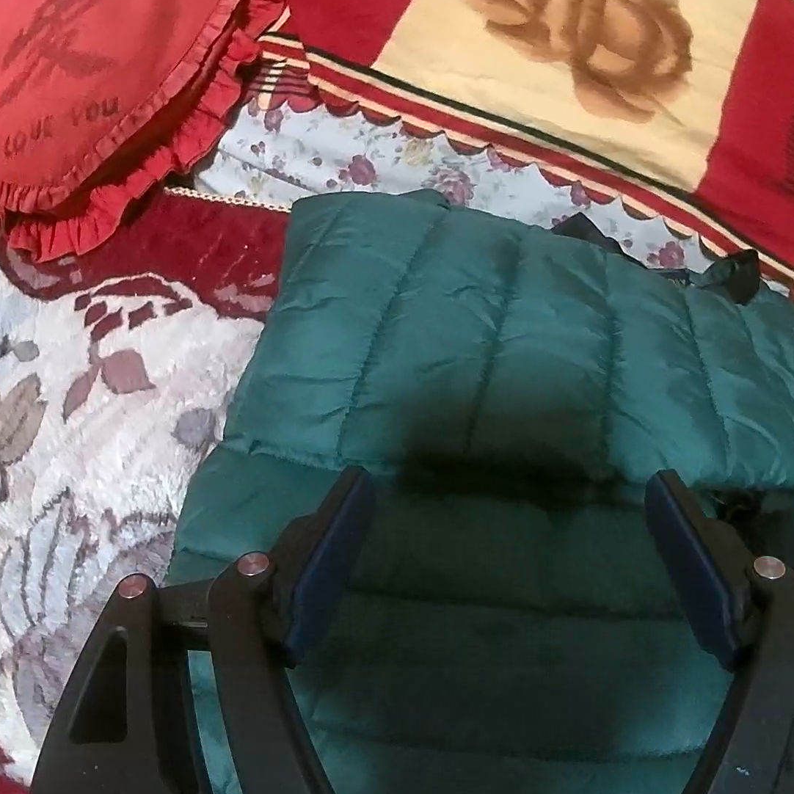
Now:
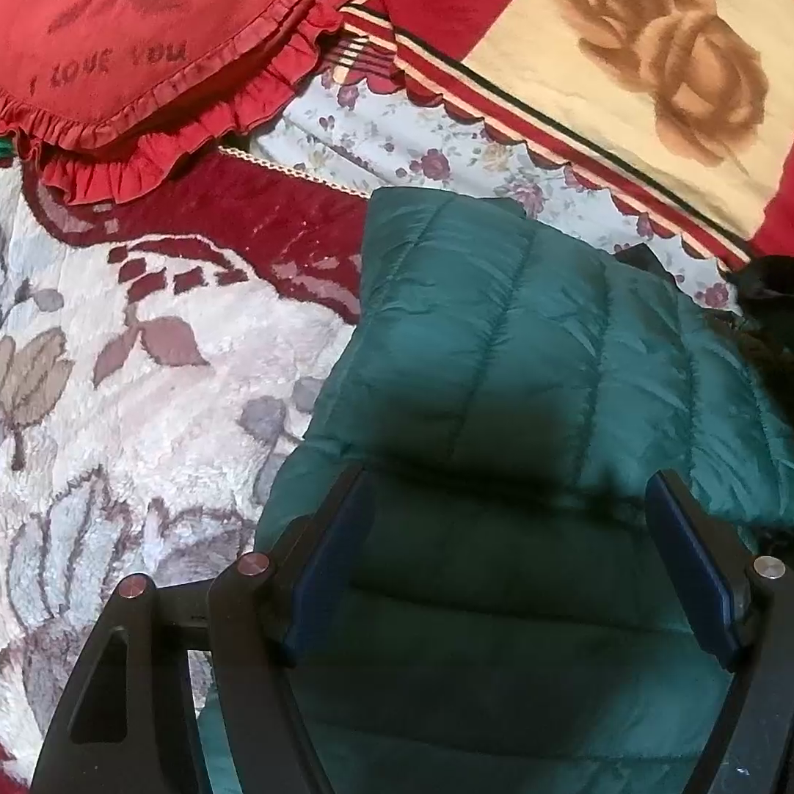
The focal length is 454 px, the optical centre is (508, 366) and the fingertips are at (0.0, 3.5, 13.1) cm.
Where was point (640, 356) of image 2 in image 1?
[548, 322]
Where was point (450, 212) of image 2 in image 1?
[353, 210]
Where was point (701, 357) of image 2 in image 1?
[629, 315]
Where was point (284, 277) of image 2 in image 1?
[224, 299]
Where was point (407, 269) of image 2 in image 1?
[306, 270]
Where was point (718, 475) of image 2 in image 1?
[642, 438]
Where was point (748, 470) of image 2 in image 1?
[680, 428]
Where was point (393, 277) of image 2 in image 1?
[292, 280]
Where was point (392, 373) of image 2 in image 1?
[290, 369]
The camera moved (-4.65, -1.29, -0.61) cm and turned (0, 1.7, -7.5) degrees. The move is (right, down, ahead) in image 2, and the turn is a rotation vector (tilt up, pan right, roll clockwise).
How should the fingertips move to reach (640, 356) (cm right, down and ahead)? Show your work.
In image 1: (548, 322)
Lens distortion: small
Corrected for the turn = (548, 322) rotated by (0, -1.7, 7.5) degrees = (540, 327)
Shift in x = 540 - 640 = -100 px
Pixels from centre = 540 - 508 = 32 px
Depth = (focal length * move right - pixels from centre * move ahead) / shift = (454 * (-4.65) - 32 * (-0.61)) / (-100) = (-2111.1 - (-19.52)) / (-100) = -2091.58 / (-100) = 20.9 cm
Right of the camera: about 6.3 cm
Down from the camera: about -0.5 cm
Offset = (right, down, depth) - fingertips = (6.3, -0.5, 20.9) - (0.0, 3.5, 13.1) = (6.3, -4.0, 7.8) cm
Between the fingers? no
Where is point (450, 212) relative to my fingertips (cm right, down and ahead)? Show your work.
In image 1: (353, 210)
Lens distortion: too large to triangulate
Estimated depth: about 22.1 cm
Right of the camera: about -3.0 cm
Down from the camera: about -7.9 cm
Offset = (right, down, depth) - fingertips = (-3.0, -7.9, 22.1) - (0.0, 3.5, 13.1) = (-3.0, -11.4, 9.0) cm
Between the fingers? no
